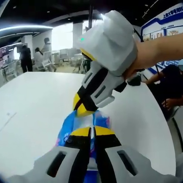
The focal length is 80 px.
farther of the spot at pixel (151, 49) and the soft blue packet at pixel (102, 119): the soft blue packet at pixel (102, 119)
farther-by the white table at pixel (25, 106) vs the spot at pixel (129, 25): 184 millimeters
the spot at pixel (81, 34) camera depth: 3697 millimeters
